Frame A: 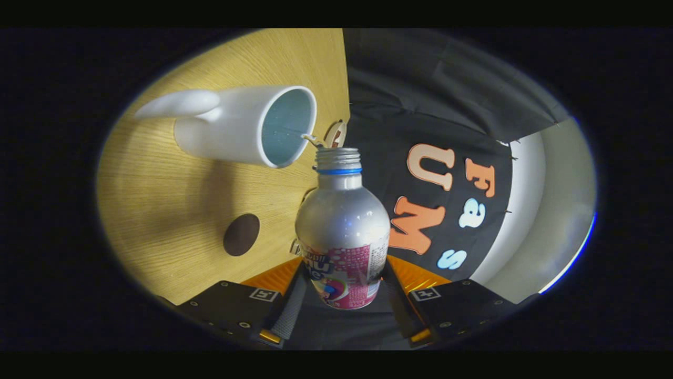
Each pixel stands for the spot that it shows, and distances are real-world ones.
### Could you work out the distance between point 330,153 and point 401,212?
80cm

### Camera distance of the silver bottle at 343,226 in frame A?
9cm

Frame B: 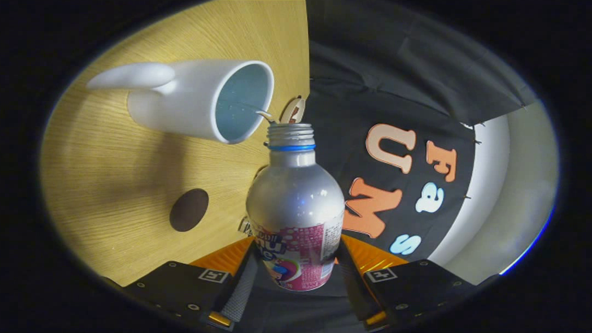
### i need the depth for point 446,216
75cm

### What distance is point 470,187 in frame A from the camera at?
84cm

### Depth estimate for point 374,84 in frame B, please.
85cm

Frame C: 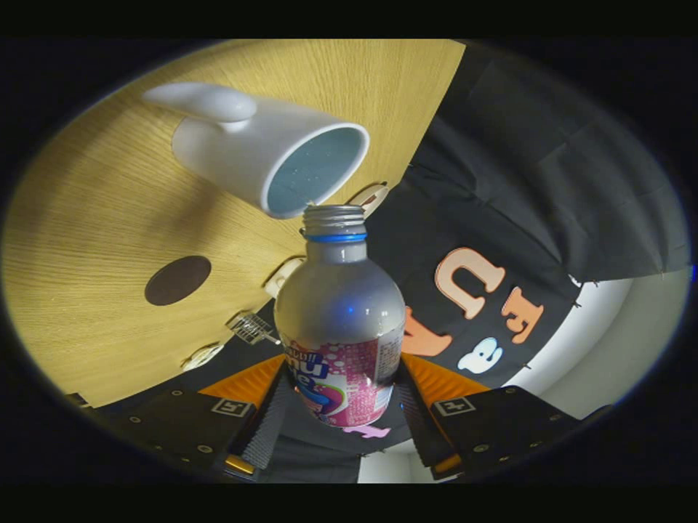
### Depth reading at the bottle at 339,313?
9cm

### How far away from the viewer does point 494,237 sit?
93cm

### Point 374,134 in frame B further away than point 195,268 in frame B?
Yes

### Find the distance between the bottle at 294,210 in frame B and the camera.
9cm

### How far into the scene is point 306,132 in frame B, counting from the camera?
10cm

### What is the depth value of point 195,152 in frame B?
28cm

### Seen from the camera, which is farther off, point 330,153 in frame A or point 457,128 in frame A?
Point 457,128 in frame A

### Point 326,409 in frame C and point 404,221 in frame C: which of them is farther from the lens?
Point 404,221 in frame C

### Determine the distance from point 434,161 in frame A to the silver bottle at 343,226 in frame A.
95cm

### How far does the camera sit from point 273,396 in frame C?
8cm

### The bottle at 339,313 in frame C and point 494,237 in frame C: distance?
108cm

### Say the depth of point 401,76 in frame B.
73cm

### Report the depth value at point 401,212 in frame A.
84cm

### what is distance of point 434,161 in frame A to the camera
87cm

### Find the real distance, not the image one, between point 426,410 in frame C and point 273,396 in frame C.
7cm

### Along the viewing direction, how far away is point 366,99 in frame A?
85cm

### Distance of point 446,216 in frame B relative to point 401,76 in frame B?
115cm

